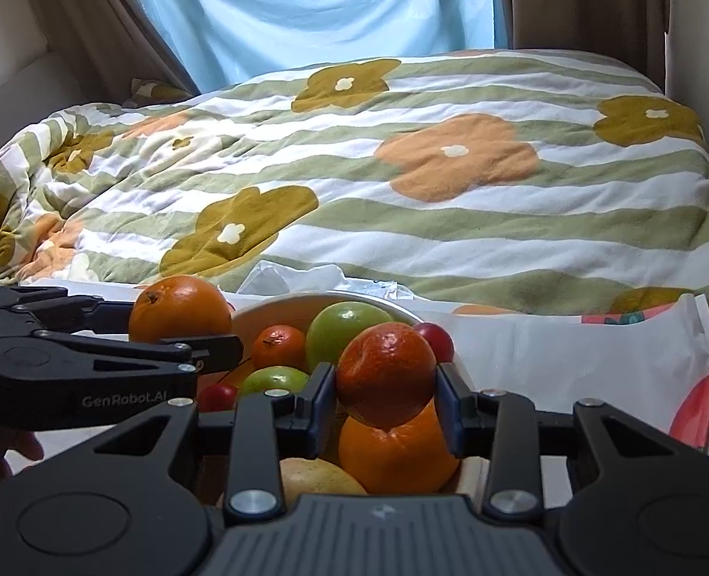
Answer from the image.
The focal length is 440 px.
Who's farther from the camera here, the spot at column 48, row 230 or the spot at column 226, row 349?
The spot at column 48, row 230

How far away does the spot at column 134, row 68 sit from the point where this was shot?
151.7cm

depth of the spot at column 418, row 429
18.6cm

Looking at this photo, what's the depth of the spot at column 498, row 106?
81.2cm

Q: distance between the spot at column 507, row 78 and the spot at column 418, row 429?
92.8cm

From the camera's point of view, which is nearer: the spot at column 175, row 150 or the spot at column 507, row 78?
The spot at column 507, row 78

Find the real distance, not the image one, between the spot at column 226, row 349 and the spot at column 175, row 150.
99.7cm

